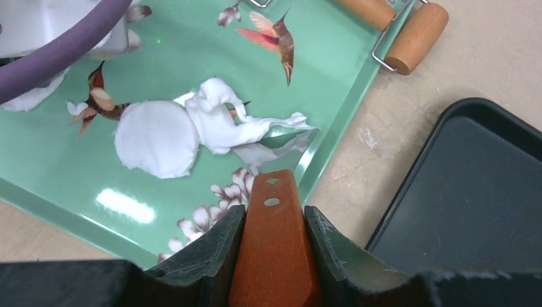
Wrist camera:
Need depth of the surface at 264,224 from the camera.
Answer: about 5.0 inches
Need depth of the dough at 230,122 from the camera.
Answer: about 12.1 inches
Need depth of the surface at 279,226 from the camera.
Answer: about 4.9 inches
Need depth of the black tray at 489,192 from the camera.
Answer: about 12.8 inches
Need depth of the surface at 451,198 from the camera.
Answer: about 12.8 inches
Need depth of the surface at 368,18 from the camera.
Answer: about 11.6 inches
